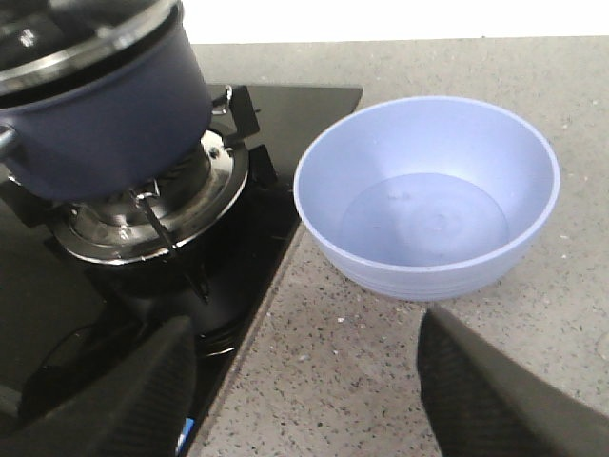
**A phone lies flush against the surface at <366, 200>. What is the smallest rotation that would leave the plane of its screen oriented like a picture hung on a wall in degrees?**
61°

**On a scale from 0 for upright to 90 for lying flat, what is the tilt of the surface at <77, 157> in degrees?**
0°

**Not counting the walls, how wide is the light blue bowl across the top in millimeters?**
139mm

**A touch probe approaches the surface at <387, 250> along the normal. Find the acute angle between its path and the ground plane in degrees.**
82°

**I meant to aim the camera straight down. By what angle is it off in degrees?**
43°

